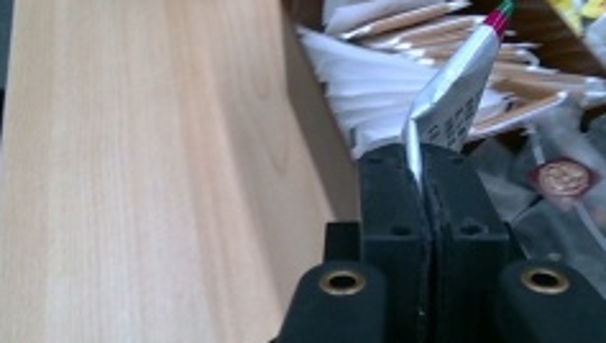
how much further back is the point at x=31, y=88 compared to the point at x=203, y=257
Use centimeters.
Approx. 5.8 cm.
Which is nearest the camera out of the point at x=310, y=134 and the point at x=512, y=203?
The point at x=512, y=203.
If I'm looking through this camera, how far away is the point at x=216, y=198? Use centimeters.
Approx. 25.8 cm.
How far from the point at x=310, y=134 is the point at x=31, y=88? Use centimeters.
Approx. 15.0 cm.
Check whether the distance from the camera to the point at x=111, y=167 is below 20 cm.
No.
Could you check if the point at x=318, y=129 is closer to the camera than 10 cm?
No.
